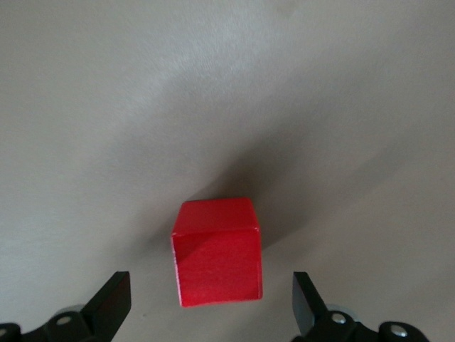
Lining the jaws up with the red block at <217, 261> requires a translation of 4 mm to the right and 20 mm up.
